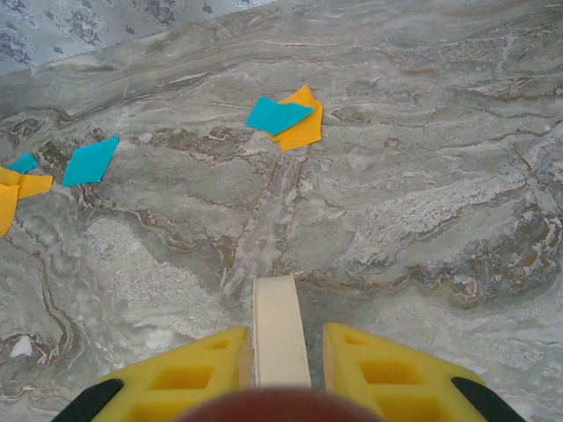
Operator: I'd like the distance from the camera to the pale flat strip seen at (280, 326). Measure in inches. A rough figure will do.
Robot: 6
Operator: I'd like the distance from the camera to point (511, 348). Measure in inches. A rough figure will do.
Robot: 9
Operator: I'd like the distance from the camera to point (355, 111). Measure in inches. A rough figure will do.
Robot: 13
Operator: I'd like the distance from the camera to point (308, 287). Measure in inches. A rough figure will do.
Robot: 11
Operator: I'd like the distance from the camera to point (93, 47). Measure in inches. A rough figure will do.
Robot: 19
